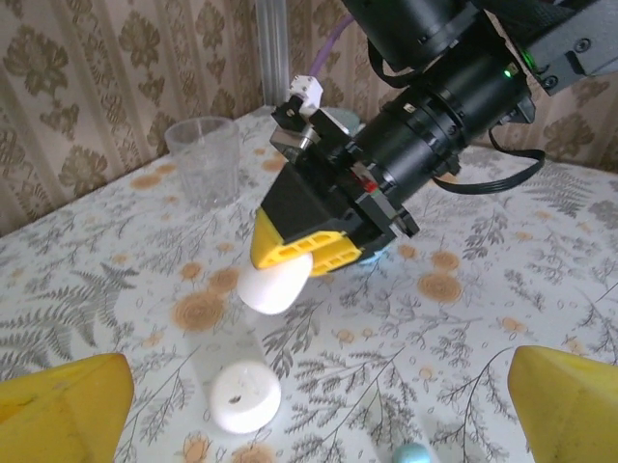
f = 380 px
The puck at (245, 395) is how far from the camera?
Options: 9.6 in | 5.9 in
9.6 in
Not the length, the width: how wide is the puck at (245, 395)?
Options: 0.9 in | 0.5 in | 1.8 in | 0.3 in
1.8 in
